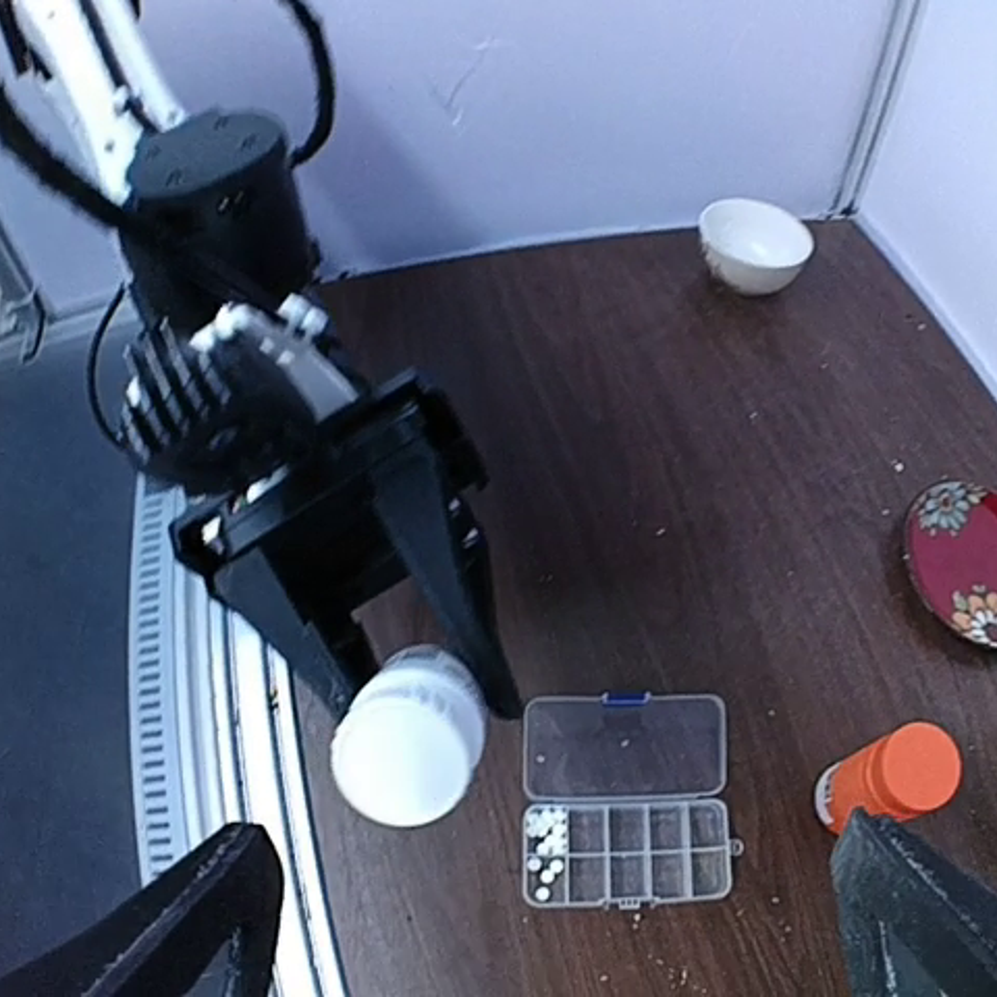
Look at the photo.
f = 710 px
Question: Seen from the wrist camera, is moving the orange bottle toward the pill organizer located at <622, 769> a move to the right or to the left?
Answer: Left.

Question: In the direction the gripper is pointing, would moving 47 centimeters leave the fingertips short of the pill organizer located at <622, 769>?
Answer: No.

